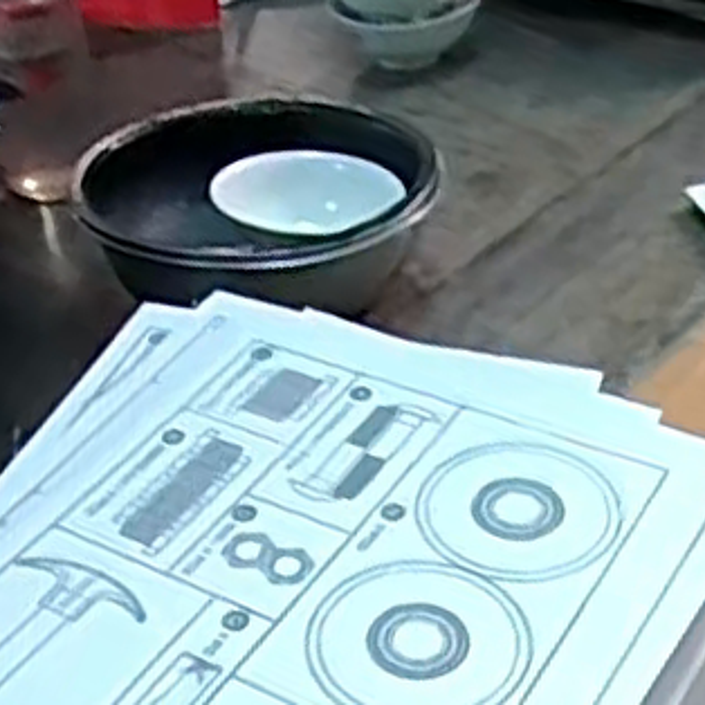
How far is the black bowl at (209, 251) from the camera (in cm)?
94.1
